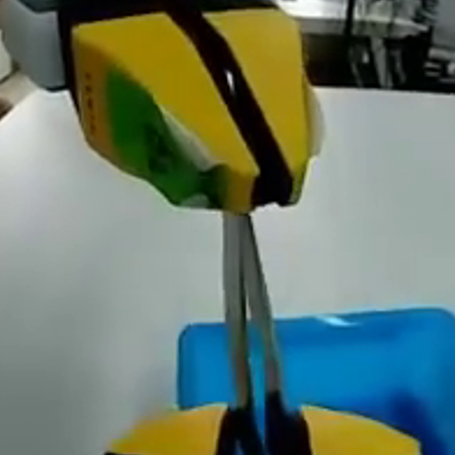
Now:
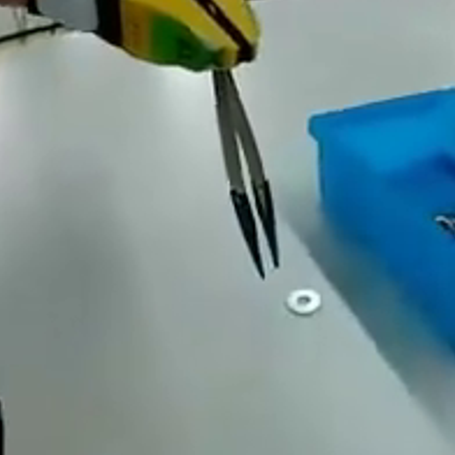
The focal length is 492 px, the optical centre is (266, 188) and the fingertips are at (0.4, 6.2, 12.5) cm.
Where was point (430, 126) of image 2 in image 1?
[399, 355]
